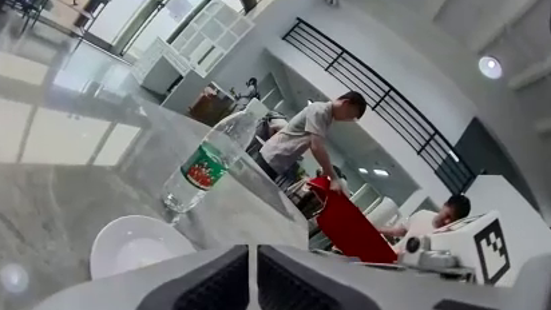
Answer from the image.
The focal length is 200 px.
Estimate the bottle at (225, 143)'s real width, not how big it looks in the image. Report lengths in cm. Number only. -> 6
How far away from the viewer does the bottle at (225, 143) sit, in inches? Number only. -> 12
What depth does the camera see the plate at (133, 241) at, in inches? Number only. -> 9
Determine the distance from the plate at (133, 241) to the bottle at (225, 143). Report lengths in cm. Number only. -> 19
